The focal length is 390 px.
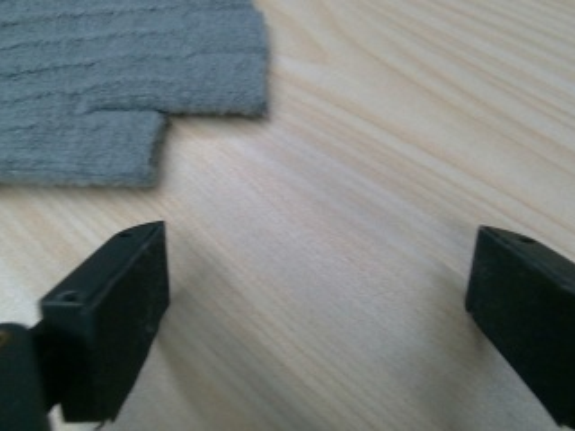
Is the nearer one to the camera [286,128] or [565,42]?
[286,128]

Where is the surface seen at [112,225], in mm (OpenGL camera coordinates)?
(-50, -3, -111)

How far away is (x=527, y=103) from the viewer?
13.4 cm

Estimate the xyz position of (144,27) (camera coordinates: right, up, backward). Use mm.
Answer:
(-50, 66, -135)

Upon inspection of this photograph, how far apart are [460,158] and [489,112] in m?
0.023

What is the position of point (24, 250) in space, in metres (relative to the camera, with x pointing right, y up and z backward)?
(-0.074, -0.010, -0.107)

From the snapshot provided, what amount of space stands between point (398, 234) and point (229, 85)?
0.234ft

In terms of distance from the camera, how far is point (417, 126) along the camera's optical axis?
0.128 metres

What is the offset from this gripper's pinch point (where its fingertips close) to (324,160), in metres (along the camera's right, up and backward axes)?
(0.005, 0.023, -0.009)

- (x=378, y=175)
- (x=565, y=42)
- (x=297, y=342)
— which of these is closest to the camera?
(x=297, y=342)

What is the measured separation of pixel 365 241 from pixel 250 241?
32 millimetres

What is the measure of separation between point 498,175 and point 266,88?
3.14 inches

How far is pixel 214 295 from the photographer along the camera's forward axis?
102 millimetres

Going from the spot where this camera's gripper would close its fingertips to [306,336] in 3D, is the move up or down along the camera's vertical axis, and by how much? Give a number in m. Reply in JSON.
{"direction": "down", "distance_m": 0.024}

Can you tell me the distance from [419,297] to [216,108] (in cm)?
8.3

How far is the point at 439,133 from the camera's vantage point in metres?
0.127

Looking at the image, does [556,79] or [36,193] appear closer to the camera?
[36,193]

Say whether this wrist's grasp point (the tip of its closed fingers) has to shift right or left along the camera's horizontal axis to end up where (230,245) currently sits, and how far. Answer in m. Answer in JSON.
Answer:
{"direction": "left", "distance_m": 0.022}

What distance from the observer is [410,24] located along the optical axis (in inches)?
5.95

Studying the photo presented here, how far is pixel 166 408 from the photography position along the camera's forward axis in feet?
0.296

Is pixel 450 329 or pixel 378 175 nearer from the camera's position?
pixel 450 329

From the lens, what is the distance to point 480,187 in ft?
0.389

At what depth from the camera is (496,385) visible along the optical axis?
3.70 inches

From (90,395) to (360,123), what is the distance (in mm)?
106

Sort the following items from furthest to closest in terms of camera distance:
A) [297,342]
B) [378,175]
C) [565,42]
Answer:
[565,42]
[378,175]
[297,342]

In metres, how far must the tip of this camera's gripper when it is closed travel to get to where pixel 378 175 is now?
0.029

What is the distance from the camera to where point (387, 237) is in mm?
111
